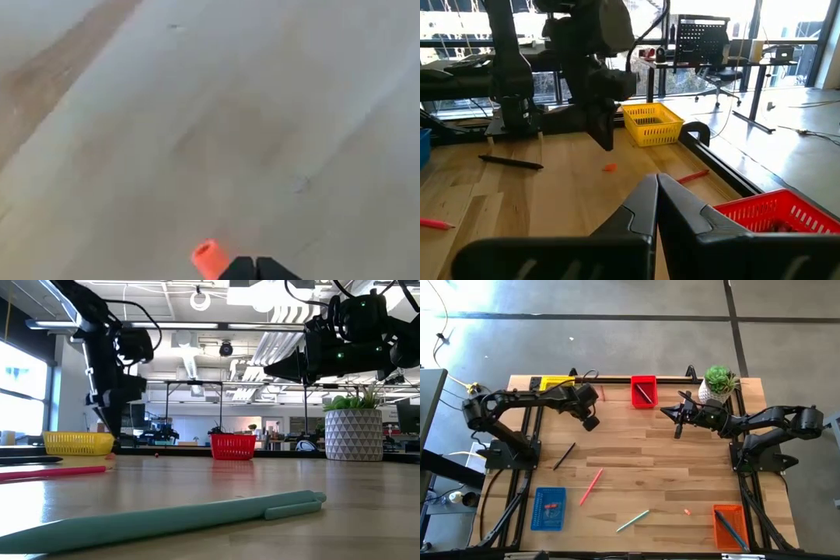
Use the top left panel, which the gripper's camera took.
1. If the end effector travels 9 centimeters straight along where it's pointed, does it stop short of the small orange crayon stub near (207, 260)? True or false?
false
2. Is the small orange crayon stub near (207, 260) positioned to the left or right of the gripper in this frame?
left
